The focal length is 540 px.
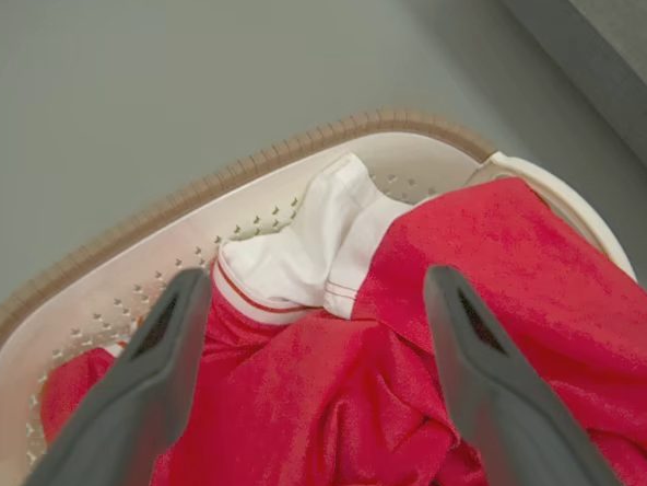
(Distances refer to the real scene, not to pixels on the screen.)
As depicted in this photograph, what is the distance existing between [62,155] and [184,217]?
8.44 inches

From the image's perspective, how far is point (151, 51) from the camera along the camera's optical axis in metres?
0.466

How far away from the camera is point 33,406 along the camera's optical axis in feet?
0.846

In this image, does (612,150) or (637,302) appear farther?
(612,150)

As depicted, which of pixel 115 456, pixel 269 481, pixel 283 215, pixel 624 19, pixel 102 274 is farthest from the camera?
pixel 624 19

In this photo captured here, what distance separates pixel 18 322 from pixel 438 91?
393mm

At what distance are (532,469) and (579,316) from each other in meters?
0.185

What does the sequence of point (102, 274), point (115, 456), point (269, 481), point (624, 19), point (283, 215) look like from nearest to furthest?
1. point (115, 456)
2. point (269, 481)
3. point (102, 274)
4. point (283, 215)
5. point (624, 19)

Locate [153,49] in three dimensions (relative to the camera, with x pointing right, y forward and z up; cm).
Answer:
(-15.1, 46.7, 17.2)

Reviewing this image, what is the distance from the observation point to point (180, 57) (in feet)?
1.534

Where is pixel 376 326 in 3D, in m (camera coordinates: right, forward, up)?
(0.027, 0.271, -0.042)

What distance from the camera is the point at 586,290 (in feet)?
0.794

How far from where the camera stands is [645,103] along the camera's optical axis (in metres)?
0.392

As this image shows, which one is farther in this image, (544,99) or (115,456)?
(544,99)

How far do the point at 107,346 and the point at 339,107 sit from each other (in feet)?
0.924

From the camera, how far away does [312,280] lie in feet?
0.989

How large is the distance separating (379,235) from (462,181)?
6.3cm

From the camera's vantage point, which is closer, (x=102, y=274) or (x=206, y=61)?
(x=102, y=274)

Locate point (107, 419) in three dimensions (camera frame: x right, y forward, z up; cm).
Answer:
(-3.0, 7.3, -2.5)

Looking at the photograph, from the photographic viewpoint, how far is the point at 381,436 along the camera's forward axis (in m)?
0.247

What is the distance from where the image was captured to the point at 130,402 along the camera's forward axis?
7.7cm

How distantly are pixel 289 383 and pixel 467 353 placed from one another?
0.191 metres

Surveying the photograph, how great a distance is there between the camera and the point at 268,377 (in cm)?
27.4
